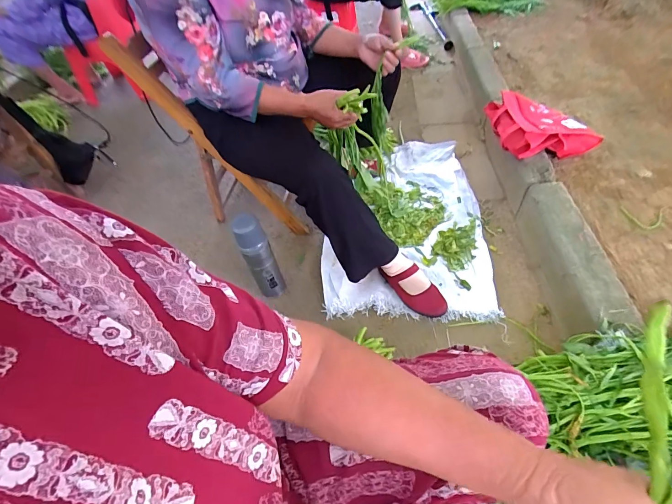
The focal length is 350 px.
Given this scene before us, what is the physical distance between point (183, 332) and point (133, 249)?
60mm

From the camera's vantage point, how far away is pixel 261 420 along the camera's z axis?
276 millimetres

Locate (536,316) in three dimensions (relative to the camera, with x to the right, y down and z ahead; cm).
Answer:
(53.6, 17.2, 92.9)

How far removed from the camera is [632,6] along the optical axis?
1995 millimetres

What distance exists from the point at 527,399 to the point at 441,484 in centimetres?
11.4

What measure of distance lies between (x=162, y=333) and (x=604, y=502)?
0.30 metres

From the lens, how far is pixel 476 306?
0.93 m

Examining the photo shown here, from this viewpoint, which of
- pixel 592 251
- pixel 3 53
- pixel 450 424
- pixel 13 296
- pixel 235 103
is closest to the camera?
pixel 13 296

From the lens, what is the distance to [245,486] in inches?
10.32

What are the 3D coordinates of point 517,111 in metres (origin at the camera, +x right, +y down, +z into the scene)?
(0.601, -0.466, 1.153)

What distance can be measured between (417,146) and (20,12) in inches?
78.09

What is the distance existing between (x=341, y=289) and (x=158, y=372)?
798mm

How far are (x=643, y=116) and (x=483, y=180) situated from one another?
0.59 meters

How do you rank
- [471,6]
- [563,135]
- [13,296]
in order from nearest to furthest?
[13,296] → [563,135] → [471,6]

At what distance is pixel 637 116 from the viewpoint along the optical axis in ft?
4.25

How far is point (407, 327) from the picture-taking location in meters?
0.94

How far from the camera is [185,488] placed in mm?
213

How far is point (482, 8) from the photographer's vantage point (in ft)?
7.22

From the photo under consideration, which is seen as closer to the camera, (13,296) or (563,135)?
(13,296)

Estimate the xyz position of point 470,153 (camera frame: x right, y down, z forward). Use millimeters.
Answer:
(548, -402, 1421)

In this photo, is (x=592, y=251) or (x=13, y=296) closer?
(x=13, y=296)

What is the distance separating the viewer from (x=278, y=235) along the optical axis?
4.009ft

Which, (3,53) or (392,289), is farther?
(3,53)
